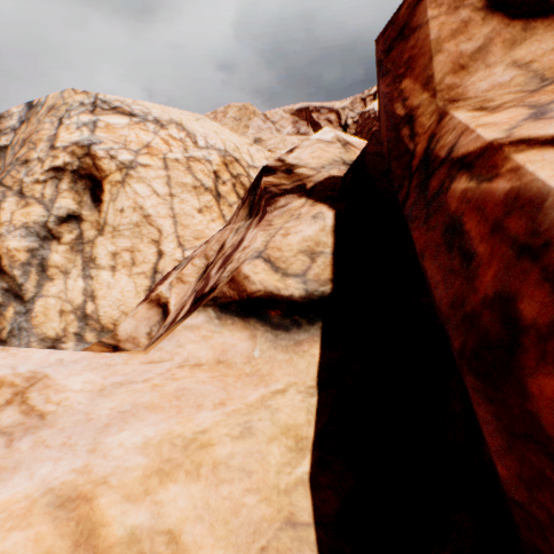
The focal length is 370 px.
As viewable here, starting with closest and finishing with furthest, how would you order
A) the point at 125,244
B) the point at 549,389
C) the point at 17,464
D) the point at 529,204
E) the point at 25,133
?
the point at 549,389 < the point at 529,204 < the point at 17,464 < the point at 125,244 < the point at 25,133

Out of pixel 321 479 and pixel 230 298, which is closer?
pixel 321 479

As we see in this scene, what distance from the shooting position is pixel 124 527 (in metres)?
2.82

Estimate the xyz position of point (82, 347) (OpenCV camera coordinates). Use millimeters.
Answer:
(-6665, 2369, 13249)

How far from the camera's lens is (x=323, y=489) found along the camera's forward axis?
10.7 ft

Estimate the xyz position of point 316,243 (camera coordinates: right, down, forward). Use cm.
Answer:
(55, -47, 490)

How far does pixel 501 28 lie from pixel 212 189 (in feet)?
42.4

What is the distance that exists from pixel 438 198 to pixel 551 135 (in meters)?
0.87

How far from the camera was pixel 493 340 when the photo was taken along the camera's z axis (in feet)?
6.30

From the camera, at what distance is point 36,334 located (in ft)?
42.5

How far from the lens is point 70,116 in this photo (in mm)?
15450

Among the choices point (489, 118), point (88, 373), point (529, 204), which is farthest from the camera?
point (88, 373)

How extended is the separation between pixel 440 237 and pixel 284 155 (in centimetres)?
521

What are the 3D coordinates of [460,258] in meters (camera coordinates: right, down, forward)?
(1.23, -0.13, 2.37)

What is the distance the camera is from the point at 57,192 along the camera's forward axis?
14.0 meters

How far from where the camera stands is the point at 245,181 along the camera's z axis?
1658 centimetres

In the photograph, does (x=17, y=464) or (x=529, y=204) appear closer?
(x=529, y=204)

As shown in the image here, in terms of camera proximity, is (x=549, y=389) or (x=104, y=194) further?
(x=104, y=194)

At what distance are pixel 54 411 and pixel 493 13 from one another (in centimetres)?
588

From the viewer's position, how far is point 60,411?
370 cm

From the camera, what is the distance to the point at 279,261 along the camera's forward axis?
470 cm

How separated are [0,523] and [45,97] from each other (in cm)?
2018

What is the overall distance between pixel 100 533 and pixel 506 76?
504cm
